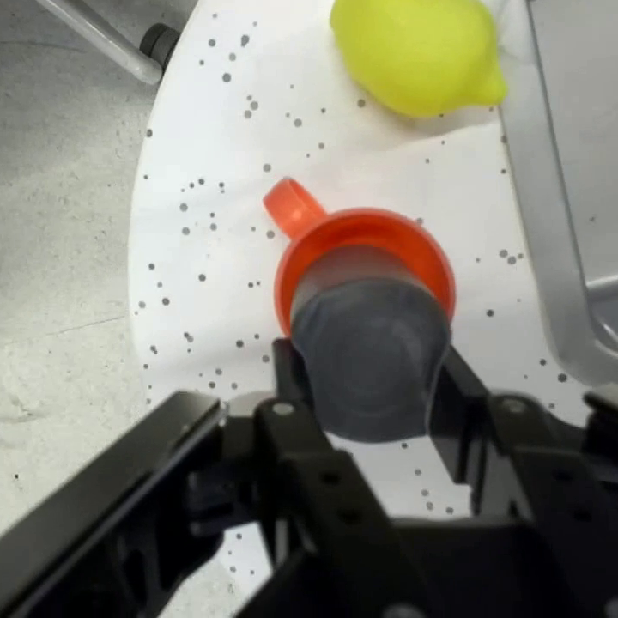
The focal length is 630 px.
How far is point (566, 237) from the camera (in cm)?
21.5
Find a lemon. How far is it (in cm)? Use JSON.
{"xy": [417, 44], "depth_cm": 18.5}
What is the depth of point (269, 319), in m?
0.253
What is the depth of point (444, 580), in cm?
8.5
